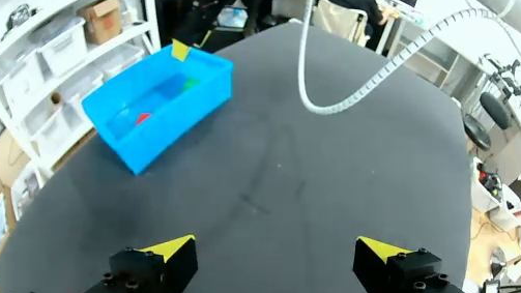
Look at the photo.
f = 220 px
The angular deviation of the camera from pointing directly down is 40 degrees.
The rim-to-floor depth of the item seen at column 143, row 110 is 69 mm.
